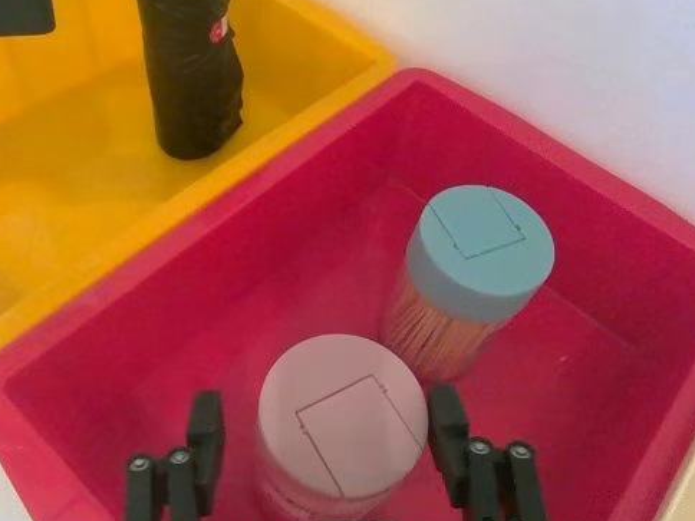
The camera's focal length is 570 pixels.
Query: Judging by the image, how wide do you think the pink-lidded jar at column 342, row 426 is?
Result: Just about 5.0cm.
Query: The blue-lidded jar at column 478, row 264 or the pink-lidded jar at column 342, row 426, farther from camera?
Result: It's the blue-lidded jar.
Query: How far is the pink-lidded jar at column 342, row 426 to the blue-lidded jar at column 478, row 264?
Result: The distance is about 7.6cm.
